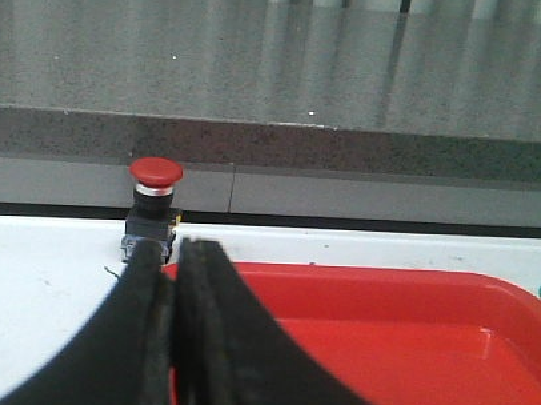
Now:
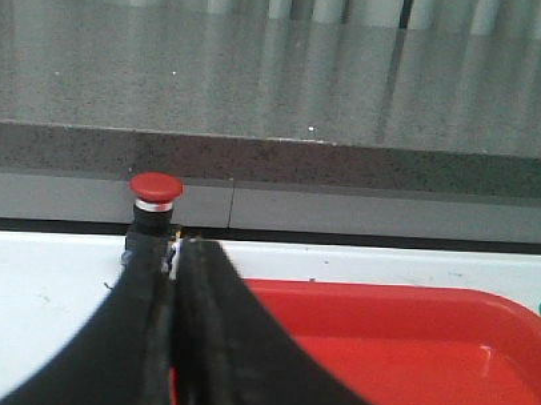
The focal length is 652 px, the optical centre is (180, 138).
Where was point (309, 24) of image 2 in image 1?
[310, 9]
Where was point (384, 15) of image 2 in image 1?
[385, 0]
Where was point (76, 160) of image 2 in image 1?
[76, 144]
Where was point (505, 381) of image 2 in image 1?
[505, 364]
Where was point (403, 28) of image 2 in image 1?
[404, 13]
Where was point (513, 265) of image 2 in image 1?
[514, 249]
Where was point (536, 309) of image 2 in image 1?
[536, 293]
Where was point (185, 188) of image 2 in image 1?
[186, 172]
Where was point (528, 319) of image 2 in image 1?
[528, 302]
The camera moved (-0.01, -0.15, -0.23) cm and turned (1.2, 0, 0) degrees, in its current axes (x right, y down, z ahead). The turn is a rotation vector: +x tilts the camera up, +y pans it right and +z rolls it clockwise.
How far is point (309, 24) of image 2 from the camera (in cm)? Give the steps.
Same point in image 1: (310, 9)
Lens distortion: small
With the camera's turn undone = (310, 9) rotated by (-1.2, 0, 0) degrees = (309, 23)
Disparity in y = 23 - 24 = -1 px, too small to triangulate
Depth by eye ~ 101.4 cm
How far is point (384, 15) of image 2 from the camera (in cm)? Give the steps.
Same point in image 1: (385, 0)
Lens distortion: small
With the camera's turn undone = (385, 0) rotated by (-1.2, 0, 0) degrees = (384, 14)
Disparity in y = 14 - 15 = -1 px, too small to triangulate
Depth by eye ~ 104.2 cm
